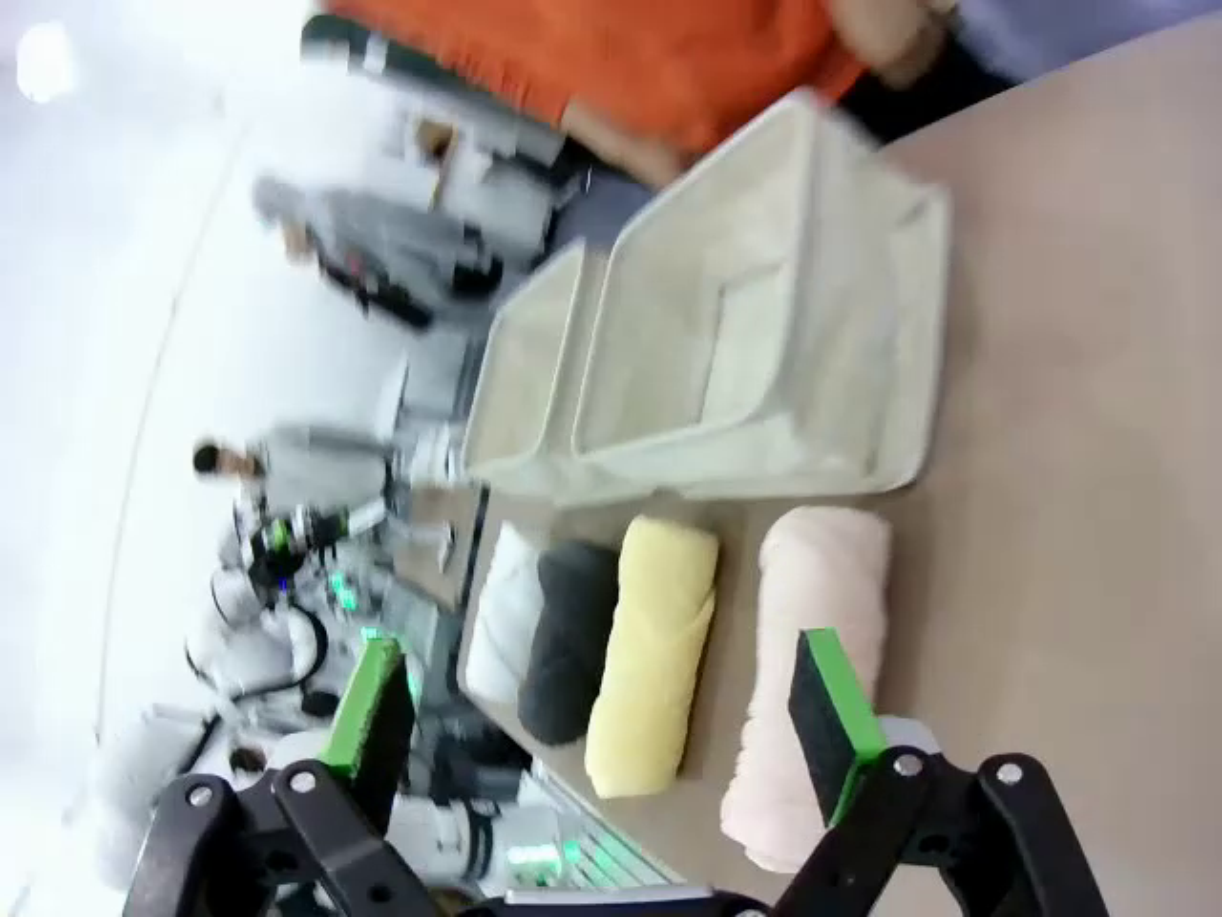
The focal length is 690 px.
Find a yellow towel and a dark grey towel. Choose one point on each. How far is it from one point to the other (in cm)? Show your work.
Yellow towel: pixel (669, 558), depth ≈ 52.7 cm
Dark grey towel: pixel (579, 574), depth ≈ 66.2 cm
Difference across the image ≈ 8.2 cm
Depth difference = 66.2 - 52.7 = 13.5 cm
Straight-line distance = √(difference across the image² + depth difference²) = √(8.2² + 13.5²) = 15.8 cm
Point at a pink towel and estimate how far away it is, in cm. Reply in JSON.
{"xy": [825, 554], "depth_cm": 37.1}
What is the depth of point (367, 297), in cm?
453.5
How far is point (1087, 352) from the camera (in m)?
0.306
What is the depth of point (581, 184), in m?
3.889
